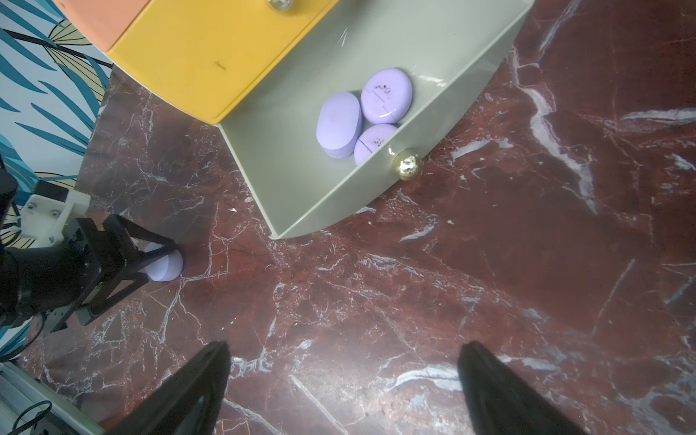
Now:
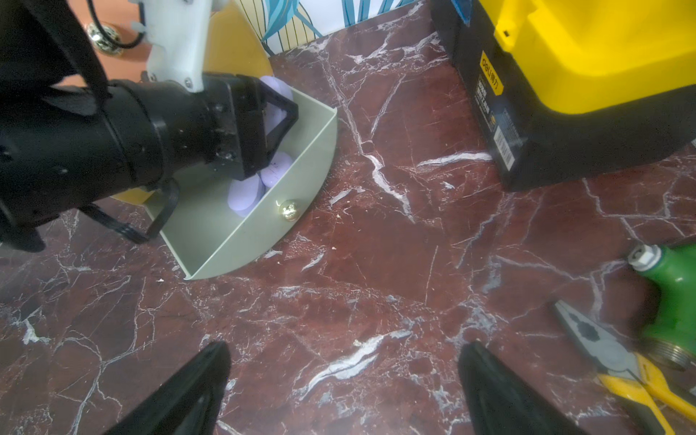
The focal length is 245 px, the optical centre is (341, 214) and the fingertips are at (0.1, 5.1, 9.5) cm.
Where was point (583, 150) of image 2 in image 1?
out of view
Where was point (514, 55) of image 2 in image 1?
out of view
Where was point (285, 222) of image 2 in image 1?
[395, 178]
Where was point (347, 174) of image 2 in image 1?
[485, 116]
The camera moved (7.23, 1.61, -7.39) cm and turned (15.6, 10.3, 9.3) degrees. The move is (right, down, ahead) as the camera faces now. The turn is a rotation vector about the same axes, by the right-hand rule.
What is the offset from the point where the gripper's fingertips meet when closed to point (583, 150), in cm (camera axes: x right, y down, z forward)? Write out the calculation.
In image 1: out of view, so can't triangulate
Depth ≈ 20.0 cm
Right of the camera ≈ 19.8 cm
Down from the camera ≈ -4.9 cm
From the fingertips = (right, down, depth) − fingertips = (19.8, -4.9, 20.0) − (0.1, 5.1, 9.5) = (19.7, -10.0, 10.5) cm
Between the fingers? no
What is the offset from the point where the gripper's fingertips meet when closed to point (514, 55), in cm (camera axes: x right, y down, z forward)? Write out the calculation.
In image 1: out of view, so can't triangulate
Depth ≈ 17.4 cm
Right of the camera ≈ 12.3 cm
Down from the camera ≈ -10.5 cm
From the fingertips = (right, down, depth) − fingertips = (12.3, -10.5, 17.4) − (0.1, 5.1, 9.5) = (12.2, -15.6, 7.9) cm
Between the fingers? no
